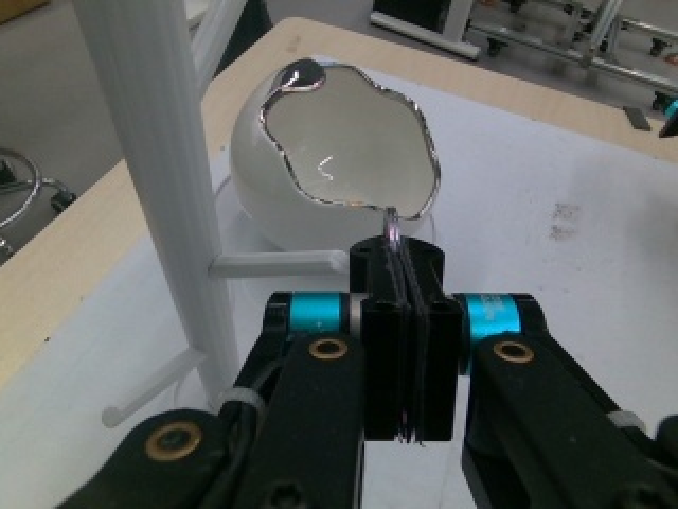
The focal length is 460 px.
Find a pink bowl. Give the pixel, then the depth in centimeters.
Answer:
I don't see any pink bowl in this image.
